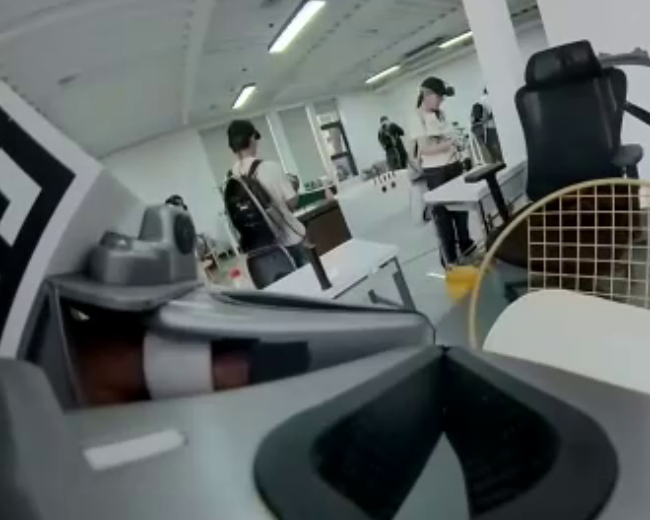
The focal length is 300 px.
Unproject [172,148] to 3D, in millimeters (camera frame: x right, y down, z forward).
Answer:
(-2770, -1804, 5205)

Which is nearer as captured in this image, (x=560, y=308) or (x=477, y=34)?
(x=560, y=308)

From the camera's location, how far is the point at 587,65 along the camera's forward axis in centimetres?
66.0

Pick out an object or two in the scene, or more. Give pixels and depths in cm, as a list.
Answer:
- black office chair (570,130): 83.4 cm
- cushion (584,343): 40.9 cm

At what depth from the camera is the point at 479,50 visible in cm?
153.5

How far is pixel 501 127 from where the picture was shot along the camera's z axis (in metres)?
1.676

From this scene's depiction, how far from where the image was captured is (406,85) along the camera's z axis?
463.4cm

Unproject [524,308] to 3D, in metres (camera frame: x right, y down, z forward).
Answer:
(0.429, 0.125, 0.562)

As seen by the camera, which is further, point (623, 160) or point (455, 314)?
point (455, 314)

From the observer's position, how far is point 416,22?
345.8 cm

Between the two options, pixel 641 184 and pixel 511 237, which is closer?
pixel 641 184

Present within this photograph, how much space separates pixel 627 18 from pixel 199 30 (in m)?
3.569

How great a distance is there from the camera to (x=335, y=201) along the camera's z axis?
3.119 m

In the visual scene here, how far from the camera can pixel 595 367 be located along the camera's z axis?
1.187 feet

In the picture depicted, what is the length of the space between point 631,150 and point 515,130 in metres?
1.305

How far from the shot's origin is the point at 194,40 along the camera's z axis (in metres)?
2.514

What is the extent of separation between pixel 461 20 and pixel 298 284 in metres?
4.778

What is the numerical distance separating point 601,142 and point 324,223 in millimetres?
2583
